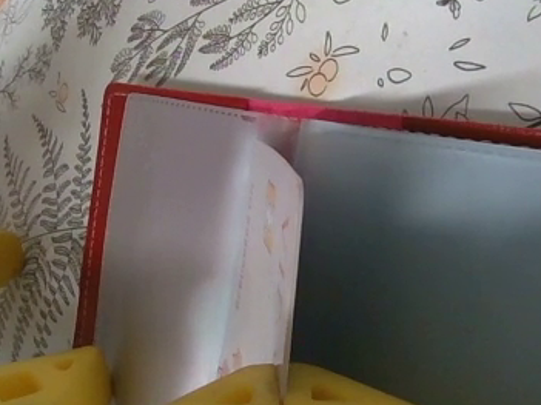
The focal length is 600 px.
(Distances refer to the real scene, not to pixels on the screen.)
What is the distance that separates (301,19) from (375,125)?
0.132 feet

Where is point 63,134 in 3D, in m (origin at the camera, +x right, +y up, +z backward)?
(-0.074, 0.024, -0.215)

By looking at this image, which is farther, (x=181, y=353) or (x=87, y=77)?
(x=87, y=77)

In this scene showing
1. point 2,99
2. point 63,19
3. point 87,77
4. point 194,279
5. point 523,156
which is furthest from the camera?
point 2,99

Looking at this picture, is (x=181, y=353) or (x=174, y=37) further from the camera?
(x=174, y=37)

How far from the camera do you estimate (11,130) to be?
0.834 feet

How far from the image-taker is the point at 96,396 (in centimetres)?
14.9

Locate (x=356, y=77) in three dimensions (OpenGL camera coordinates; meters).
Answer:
(0.017, 0.024, -0.117)

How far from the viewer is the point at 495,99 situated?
9.5 cm

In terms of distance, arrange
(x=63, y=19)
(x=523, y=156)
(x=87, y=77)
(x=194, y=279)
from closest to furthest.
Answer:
1. (x=523, y=156)
2. (x=194, y=279)
3. (x=87, y=77)
4. (x=63, y=19)

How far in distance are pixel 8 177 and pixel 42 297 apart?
0.212 ft

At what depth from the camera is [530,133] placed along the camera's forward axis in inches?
3.23

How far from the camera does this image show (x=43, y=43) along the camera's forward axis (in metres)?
0.238

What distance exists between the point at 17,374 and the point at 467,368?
0.339 feet

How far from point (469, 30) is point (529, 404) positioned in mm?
59

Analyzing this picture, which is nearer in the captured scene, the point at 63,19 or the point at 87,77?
the point at 87,77

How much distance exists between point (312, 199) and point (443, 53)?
3.4 cm

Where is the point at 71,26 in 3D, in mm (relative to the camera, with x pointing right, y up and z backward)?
(-74, 65, -220)

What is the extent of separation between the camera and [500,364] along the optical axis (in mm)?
78

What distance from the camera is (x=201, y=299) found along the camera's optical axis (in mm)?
130

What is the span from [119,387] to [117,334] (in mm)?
14

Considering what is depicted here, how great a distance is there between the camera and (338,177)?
101 millimetres

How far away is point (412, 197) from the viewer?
0.090 meters
